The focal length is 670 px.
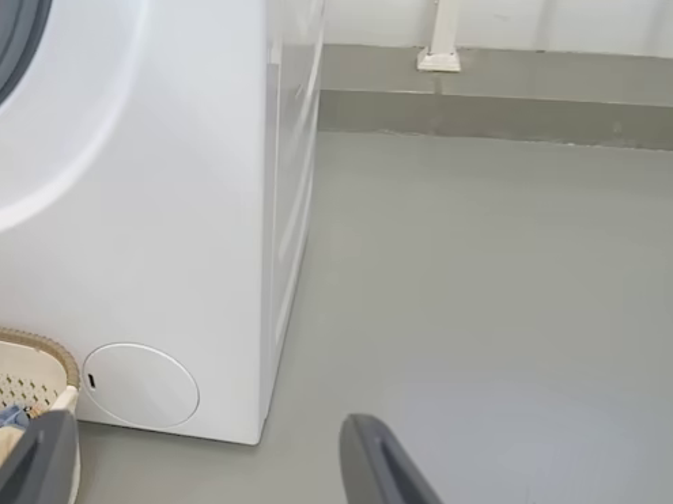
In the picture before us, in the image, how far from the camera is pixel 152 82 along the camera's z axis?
395 millimetres

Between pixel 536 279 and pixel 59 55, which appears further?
pixel 536 279

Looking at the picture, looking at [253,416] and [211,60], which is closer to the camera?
[211,60]

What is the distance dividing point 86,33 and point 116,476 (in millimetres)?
364

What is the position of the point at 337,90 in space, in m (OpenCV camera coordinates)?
(-0.004, -0.257, 1.132)

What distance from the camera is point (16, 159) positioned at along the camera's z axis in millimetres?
447

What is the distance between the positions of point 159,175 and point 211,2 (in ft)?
0.371

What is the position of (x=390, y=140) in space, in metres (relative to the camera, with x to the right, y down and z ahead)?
(0.081, -0.180, 1.171)

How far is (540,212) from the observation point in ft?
3.235

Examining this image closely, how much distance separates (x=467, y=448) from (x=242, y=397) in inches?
8.33

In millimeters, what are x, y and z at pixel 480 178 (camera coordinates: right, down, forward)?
(201, -104, 1067)

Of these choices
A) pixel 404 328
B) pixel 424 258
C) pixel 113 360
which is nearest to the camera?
pixel 113 360

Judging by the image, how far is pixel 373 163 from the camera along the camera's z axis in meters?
1.095

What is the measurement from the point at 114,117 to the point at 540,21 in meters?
1.015

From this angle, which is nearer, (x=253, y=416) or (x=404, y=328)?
(x=253, y=416)

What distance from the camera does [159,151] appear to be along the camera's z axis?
42.0 centimetres

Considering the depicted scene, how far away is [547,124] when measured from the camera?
115.6 centimetres

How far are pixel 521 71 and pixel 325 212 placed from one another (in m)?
0.470

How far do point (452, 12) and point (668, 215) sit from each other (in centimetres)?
43.5

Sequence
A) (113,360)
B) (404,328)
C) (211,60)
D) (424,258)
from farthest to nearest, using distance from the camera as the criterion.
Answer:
1. (424,258)
2. (404,328)
3. (113,360)
4. (211,60)

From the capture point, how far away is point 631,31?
1271mm

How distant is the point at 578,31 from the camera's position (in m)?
1.271

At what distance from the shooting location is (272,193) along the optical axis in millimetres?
476
